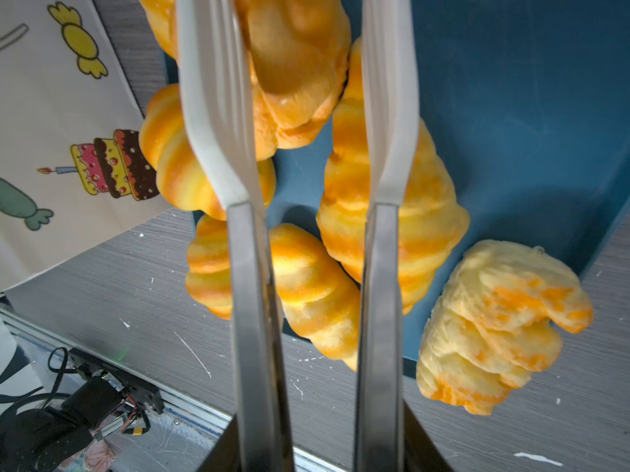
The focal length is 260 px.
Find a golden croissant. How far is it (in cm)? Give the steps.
Location: (490, 340)
Edge pixels: (427, 396), (556, 259)
Size in the image = sqrt((556 - 427)^2 + (396 - 259)^2) = 188 px
True size ≈ 11.1 cm
Distance = focal length * true size / size in the image = 260 * 11.1 / 188 = 15.4 cm
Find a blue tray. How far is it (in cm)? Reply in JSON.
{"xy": [560, 87], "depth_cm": 12.3}
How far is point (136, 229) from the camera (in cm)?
28.1
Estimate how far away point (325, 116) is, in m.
0.14
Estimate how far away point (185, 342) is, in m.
0.35
